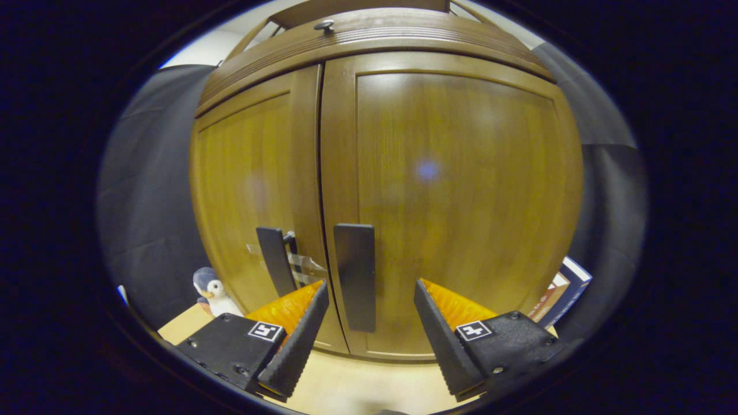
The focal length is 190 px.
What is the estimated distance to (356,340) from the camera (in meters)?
0.232

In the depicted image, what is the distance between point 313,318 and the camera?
0.312 feet

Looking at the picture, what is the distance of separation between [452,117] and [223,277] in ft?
1.500

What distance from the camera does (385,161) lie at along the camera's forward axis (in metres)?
0.143

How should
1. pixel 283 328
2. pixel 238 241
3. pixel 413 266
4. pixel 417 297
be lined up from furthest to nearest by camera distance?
1. pixel 238 241
2. pixel 413 266
3. pixel 417 297
4. pixel 283 328

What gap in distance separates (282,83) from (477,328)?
0.282m

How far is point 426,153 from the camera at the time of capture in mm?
134

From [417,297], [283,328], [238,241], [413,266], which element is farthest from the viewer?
[238,241]

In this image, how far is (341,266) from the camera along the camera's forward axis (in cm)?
15.2

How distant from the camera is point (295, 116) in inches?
5.81

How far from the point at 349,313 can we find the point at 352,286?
4.7 centimetres

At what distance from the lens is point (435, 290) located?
11.8 centimetres

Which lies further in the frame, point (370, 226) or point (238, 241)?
point (238, 241)

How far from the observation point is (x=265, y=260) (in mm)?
157

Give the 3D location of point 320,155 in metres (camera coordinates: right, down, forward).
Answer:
(-0.046, -0.059, 0.158)

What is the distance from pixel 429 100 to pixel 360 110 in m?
0.059

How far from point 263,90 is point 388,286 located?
29.2 centimetres

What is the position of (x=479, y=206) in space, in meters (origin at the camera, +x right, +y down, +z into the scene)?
(0.092, -0.005, 0.137)

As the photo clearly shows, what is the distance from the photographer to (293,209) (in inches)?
6.93

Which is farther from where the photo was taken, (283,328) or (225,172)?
(225,172)

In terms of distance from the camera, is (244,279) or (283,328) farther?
(244,279)

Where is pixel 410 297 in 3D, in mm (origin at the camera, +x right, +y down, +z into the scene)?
(43, 105, 177)

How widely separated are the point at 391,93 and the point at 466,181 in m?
0.105
